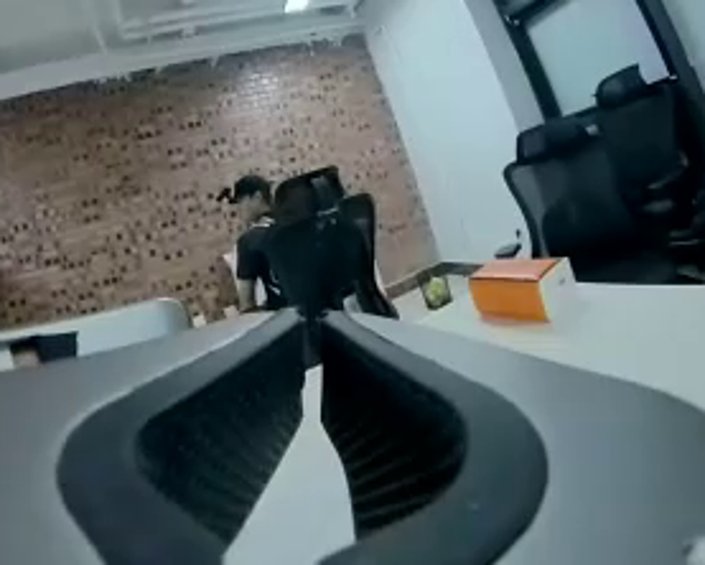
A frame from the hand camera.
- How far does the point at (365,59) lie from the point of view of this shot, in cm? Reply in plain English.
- Looking through the camera, the point at (365,59) is about 311.4 centimeters away.
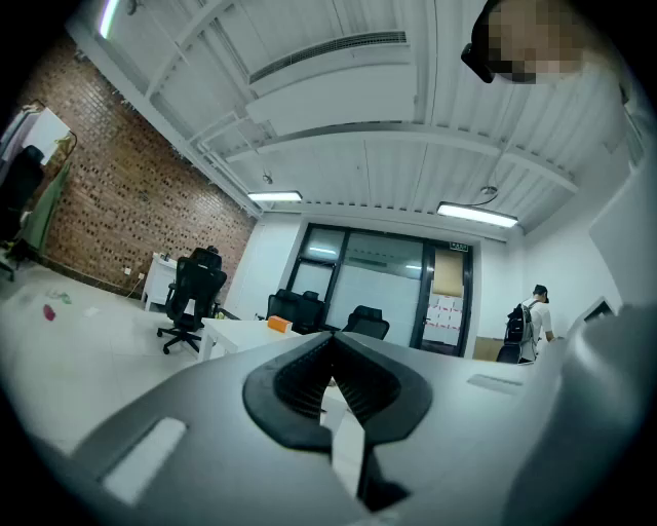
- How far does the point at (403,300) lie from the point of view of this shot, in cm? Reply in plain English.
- Looking through the camera, the point at (403,300) is about 251.6 centimeters away.
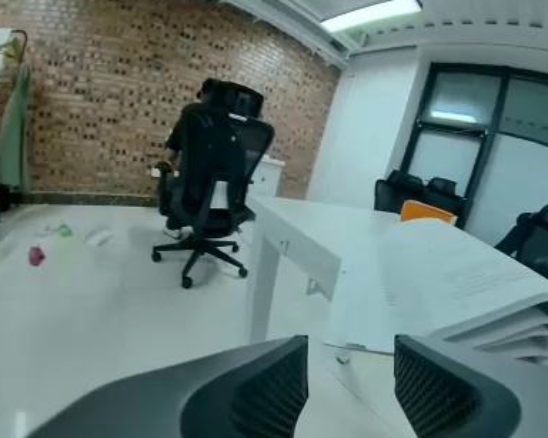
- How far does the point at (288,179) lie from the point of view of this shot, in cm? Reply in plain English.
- Looking through the camera, the point at (288,179) is about 323.9 centimeters away.
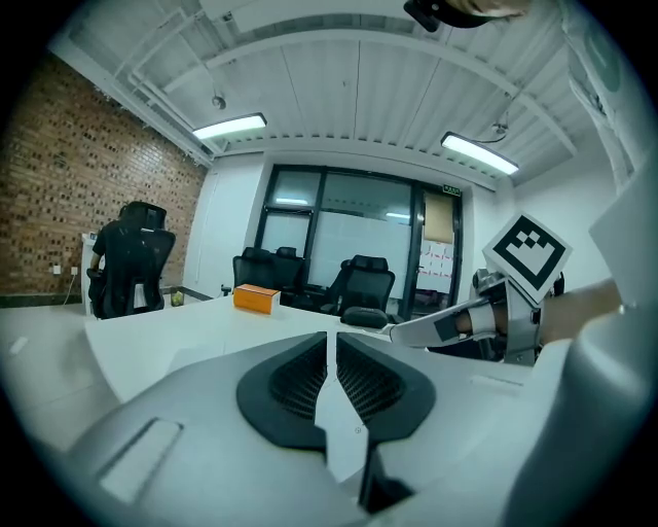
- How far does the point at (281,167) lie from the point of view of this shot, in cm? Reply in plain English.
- Looking through the camera, the point at (281,167) is about 252.3 centimeters away.
